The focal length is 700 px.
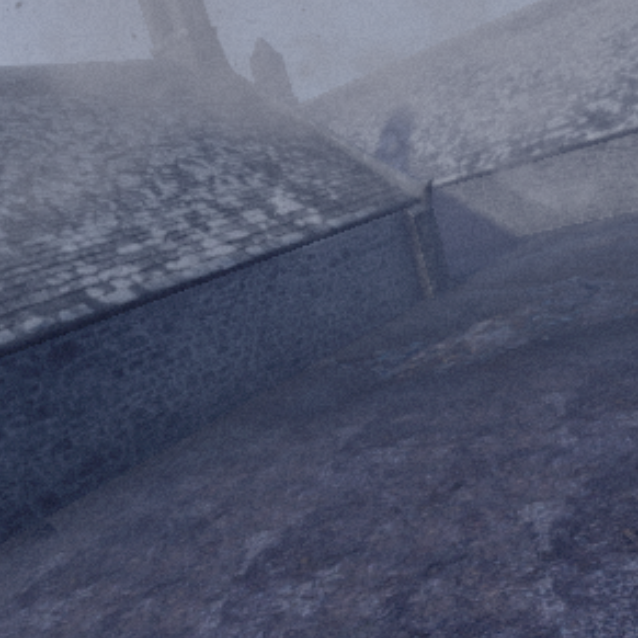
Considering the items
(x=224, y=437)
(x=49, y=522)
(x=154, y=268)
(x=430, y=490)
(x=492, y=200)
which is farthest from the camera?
(x=492, y=200)

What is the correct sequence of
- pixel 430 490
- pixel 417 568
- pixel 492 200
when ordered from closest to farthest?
pixel 417 568, pixel 430 490, pixel 492 200

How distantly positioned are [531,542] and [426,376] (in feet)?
22.0

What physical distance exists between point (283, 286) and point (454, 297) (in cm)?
577

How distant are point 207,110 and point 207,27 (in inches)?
162

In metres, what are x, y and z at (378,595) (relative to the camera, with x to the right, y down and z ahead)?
(0.56, 2.60, 6.32)

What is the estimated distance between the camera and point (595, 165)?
26424 millimetres

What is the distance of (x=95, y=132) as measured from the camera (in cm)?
1799

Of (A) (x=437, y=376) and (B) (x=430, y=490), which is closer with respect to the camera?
(B) (x=430, y=490)

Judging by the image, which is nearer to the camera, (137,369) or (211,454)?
(211,454)

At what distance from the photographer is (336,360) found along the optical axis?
54.4 ft

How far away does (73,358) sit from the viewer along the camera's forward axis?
1244 centimetres

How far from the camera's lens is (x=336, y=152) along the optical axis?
864 inches

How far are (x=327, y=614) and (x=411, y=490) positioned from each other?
2.43 metres

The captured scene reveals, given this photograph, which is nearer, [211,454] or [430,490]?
[430,490]

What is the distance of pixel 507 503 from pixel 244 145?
1508cm

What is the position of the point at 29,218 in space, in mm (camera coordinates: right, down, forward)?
(-5666, -1909, 14341)

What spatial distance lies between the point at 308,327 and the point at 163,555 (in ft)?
29.6

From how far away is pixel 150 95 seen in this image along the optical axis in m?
20.8

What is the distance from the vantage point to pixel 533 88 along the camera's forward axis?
2962 cm

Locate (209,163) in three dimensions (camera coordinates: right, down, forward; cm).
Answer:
(-278, -390, 1866)

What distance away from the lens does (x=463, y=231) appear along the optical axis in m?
30.5

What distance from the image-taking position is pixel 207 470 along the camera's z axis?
1148cm
